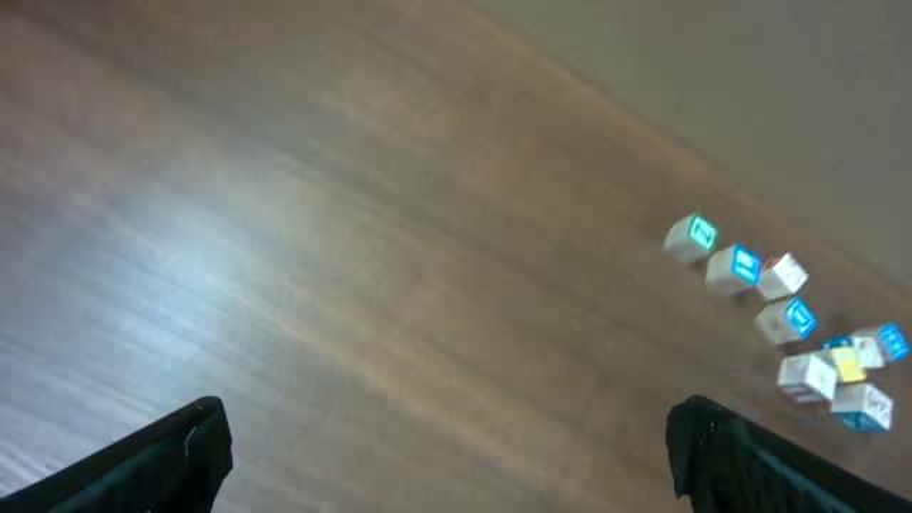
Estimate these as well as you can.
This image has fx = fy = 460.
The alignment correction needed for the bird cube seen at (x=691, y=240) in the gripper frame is 21 cm right and 10 cm down.
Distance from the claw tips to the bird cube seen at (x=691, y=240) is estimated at 40 cm.
